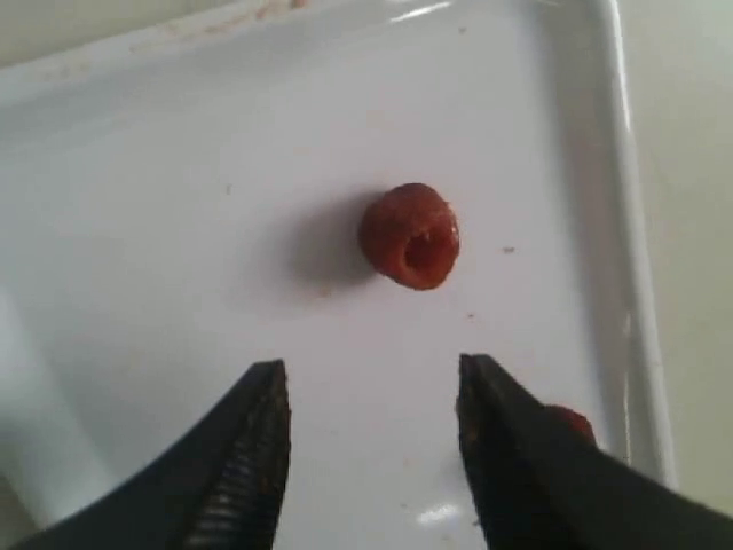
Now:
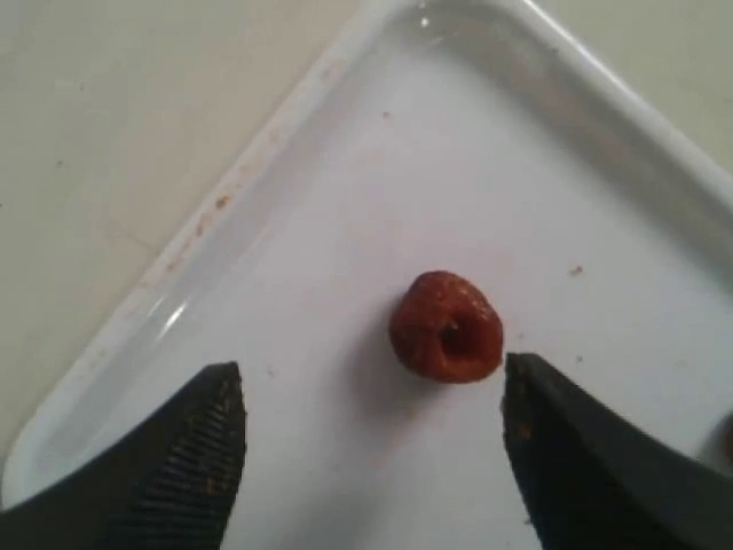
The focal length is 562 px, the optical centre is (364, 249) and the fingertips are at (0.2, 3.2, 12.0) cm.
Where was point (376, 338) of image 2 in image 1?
[339, 215]
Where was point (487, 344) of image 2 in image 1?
[440, 265]
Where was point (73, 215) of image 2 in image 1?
out of view
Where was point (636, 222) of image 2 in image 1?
[566, 238]
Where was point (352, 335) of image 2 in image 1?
[321, 200]
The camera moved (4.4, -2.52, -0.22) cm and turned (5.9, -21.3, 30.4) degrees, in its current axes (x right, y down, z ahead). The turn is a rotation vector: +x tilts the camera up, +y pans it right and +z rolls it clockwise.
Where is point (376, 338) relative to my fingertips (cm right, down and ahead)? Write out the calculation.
Same point in image 1: (339, 215)
Lens distortion: small
Corrected for the turn = (339, 215) rotated by (-5.9, 21.3, -30.4) degrees = (545, 232)
Shift in x = 545 - 376 = 169 px
Pixels from centre = 545 - 364 = 181 px
Depth = (focal length * move right - pixels from centre * move ahead) / shift = (562 * 4.4 - 181 * (-0.22)) / 169 = (2472.8 - (-39.82)) / 169 = 2512.62 / 169 = 14.9 cm
Right of the camera = (x - centre x) * depth / focal length = (376 - 364) * 14.9 / 562 = 0.3 cm
Down from the camera = (y - centre y) * depth / focal length = (338 - 249) * 14.9 / 562 = 2.4 cm
From the fingertips = (right, down, depth) - fingertips = (0.3, 2.4, 14.9) - (0.2, 3.2, 12.0) = (0.1, -0.8, 2.9) cm
Between the fingers? no
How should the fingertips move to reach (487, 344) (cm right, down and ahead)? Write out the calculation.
Same point in image 1: (440, 265)
Lens distortion: small
Corrected for the turn = (440, 265) rotated by (-5.9, 21.3, -30.4) degrees = (679, 221)
Shift in x = 679 - 487 = 192 px
Pixels from centre = 679 - 364 = 315 px
Depth = (focal length * move right - pixels from centre * move ahead) / shift = (562 * 4.4 - 315 * (-0.22)) / 192 = (2472.8 - (-69.3)) / 192 = 2542.1 / 192 = 13.2 cm
Right of the camera = (x - centre x) * depth / focal length = (487 - 364) * 13.2 / 562 = 2.9 cm
Down from the camera = (y - centre y) * depth / focal length = (344 - 249) * 13.2 / 562 = 2.2 cm
From the fingertips = (right, down, depth) - fingertips = (2.9, 2.2, 13.2) - (0.2, 3.2, 12.0) = (2.7, -1.0, 1.2) cm
Between the fingers? no
